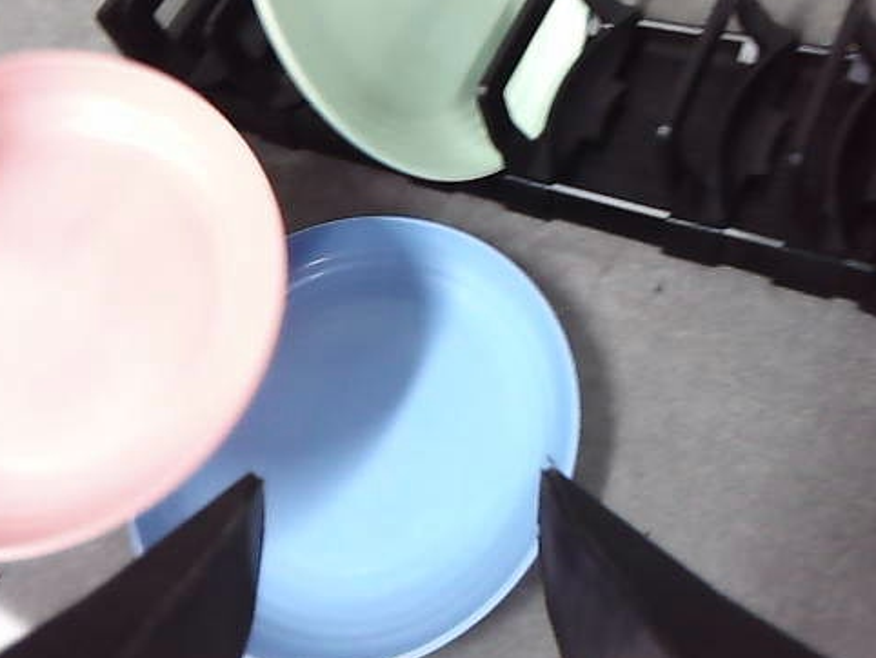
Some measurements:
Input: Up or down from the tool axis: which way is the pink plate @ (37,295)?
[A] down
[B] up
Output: A
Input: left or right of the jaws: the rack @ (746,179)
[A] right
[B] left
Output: A
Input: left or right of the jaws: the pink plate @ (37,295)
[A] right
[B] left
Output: B
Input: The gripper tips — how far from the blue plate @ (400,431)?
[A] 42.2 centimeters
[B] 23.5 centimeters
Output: B
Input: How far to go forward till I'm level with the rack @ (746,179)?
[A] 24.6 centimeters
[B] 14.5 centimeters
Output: A
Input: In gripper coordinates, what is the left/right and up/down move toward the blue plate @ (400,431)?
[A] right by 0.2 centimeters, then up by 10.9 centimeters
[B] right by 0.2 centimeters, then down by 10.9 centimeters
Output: B
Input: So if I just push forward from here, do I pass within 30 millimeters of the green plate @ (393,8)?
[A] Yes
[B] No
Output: B
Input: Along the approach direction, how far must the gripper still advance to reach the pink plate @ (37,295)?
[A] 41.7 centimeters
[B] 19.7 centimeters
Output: B
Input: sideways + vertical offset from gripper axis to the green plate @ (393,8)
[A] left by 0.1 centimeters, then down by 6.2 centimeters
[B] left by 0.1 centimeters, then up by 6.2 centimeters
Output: B
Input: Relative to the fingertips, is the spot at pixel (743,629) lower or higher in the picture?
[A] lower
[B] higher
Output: A
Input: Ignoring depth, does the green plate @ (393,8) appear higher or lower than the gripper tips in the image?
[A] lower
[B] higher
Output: B
